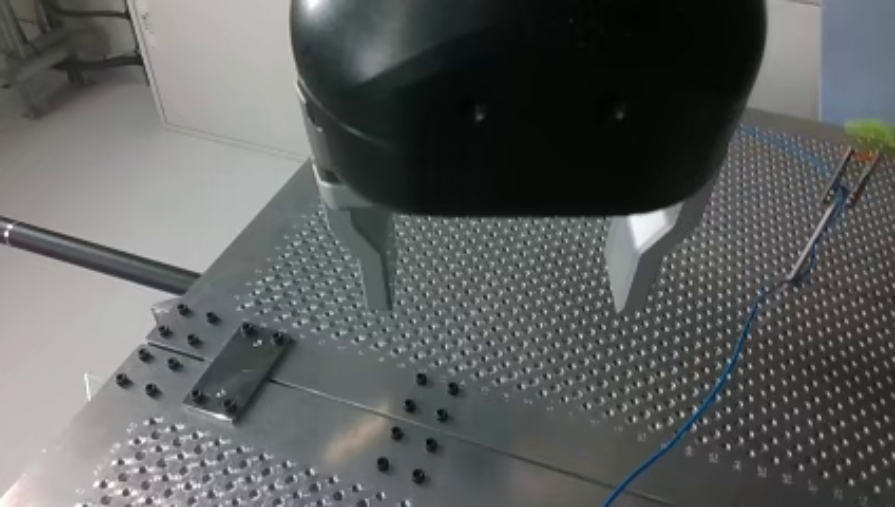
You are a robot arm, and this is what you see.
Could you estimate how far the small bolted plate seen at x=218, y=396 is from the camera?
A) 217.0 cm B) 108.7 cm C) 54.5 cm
C) 54.5 cm
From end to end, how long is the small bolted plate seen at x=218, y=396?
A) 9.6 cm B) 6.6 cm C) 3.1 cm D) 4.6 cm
A) 9.6 cm
